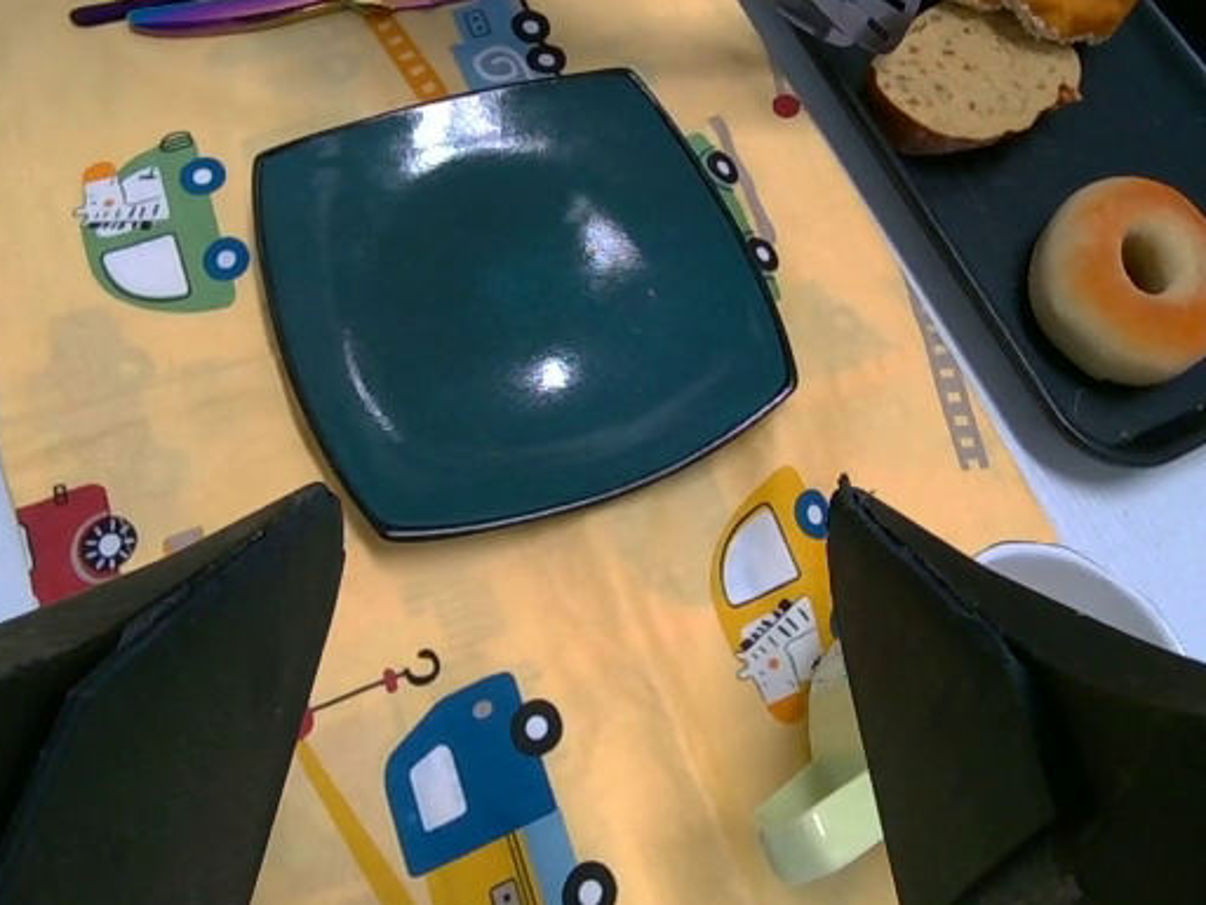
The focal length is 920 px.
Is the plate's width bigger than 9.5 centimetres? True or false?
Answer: true
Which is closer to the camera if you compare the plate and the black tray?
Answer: the plate
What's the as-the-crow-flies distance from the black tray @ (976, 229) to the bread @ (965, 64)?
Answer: about 8.1 centimetres
